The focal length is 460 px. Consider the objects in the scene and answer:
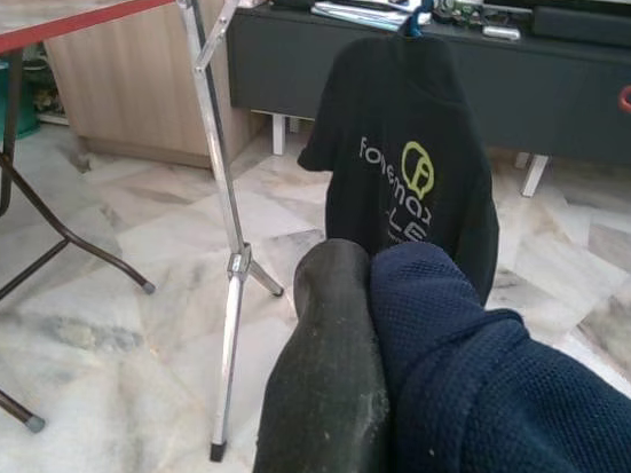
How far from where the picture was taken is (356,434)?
0.296 ft

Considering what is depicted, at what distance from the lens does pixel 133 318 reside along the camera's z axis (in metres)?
1.100

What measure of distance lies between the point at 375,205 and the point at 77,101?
1.347 meters

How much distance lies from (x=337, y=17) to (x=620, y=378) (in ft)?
4.065

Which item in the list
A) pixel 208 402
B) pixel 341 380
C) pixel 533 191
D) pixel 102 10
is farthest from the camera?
pixel 533 191

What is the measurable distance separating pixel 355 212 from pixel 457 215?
0.812 feet

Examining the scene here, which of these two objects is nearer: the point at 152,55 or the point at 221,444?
the point at 221,444

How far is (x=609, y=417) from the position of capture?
2.77 inches

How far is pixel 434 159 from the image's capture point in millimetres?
496

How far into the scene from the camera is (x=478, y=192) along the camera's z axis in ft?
1.432

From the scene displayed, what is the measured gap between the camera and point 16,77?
92.3cm

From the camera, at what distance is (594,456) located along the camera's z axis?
72 mm

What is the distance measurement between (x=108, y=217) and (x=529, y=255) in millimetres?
1290

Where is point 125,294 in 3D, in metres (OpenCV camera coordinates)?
(-0.474, 0.147, 1.162)

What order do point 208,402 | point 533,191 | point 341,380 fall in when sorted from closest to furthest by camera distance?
point 341,380, point 208,402, point 533,191

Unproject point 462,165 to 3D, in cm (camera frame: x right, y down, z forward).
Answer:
(14.6, -7.0, 45.3)

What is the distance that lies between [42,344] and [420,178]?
929mm

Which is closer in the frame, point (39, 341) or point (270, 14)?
point (39, 341)

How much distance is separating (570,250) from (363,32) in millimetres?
927

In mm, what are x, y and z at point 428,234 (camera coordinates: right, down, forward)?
(131, -2, 528)

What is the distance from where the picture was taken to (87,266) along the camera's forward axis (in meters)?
1.237

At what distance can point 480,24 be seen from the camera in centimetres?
142.7
